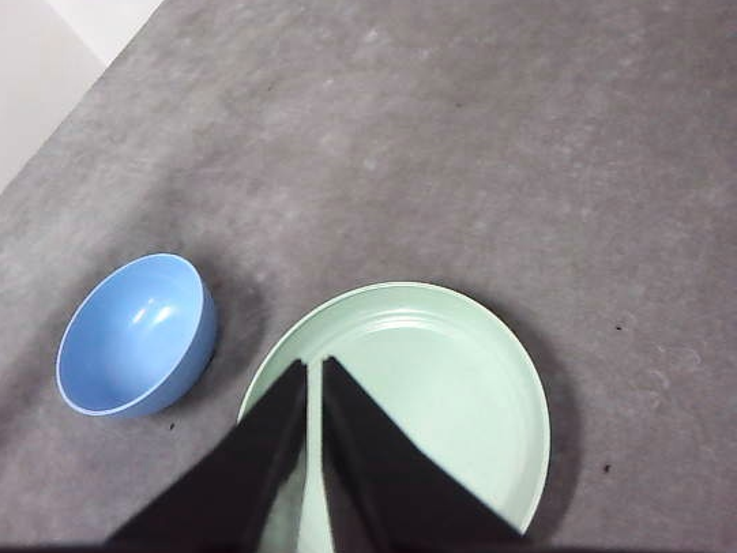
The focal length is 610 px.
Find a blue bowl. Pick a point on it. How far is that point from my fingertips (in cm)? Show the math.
Where the fingertips would meet: pixel (316, 378), depth: about 12.3 cm
Blue bowl: pixel (135, 348), depth: about 51.7 cm
Forward = object depth - fingertip depth = 51.7 - 12.3 = 39.4 cm
Right of the fingertips: about -14.9 cm
Down from the fingertips: about 6.9 cm
Total distance = sqrt(forward^2 + right^2 + down^2) = sqrt(39.4^2 + (-14.9)^2 + 6.9^2) = 42.7 cm
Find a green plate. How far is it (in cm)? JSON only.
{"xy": [435, 358], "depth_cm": 39.7}
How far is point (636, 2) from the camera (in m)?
0.49
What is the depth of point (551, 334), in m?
0.38
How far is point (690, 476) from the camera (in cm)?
30.4
